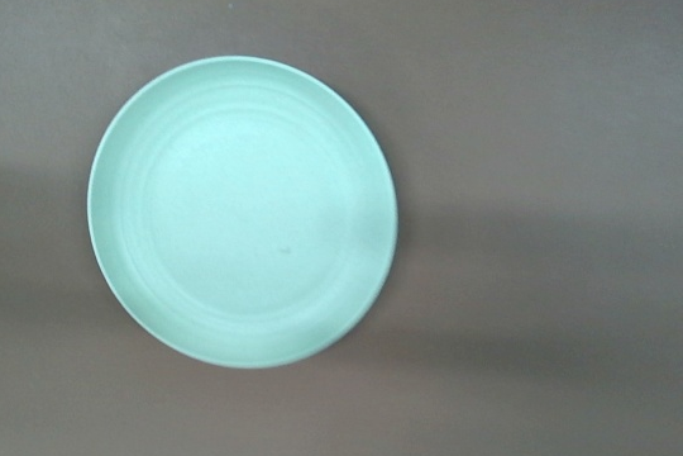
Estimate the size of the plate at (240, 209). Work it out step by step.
Physical size ~ 22.8 cm
Edges: (242, 57), (242, 367)
Size in pixels = 367 - 57 = 310 px
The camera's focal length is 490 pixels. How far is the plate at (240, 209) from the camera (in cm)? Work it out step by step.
Distance = focal length * physical size / size in pixels = 490 * 22.8 / 310 = 36.0 cm
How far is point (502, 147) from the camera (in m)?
0.34
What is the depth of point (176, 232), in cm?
38.1
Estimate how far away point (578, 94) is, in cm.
32.9
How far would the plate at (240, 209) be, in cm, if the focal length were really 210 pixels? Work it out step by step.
Distance = focal length * physical size / size in pixels = 210 * 22.8 / 310 = 15.4 cm
